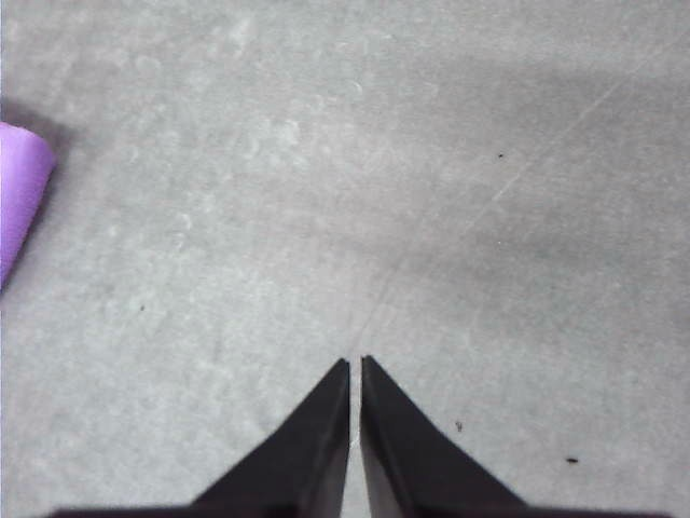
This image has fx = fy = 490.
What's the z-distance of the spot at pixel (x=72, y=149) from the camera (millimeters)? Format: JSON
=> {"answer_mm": 334}
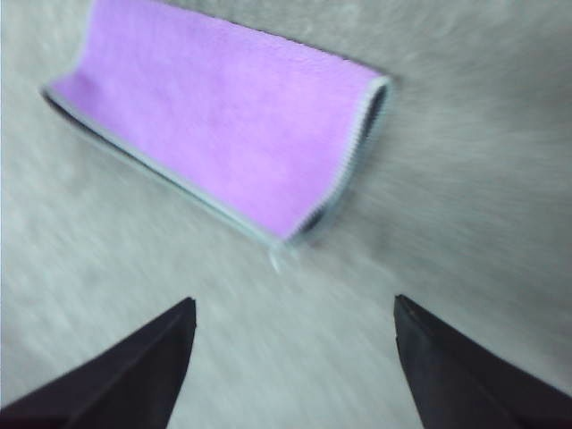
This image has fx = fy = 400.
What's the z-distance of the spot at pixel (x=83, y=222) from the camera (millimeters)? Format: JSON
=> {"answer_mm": 309}
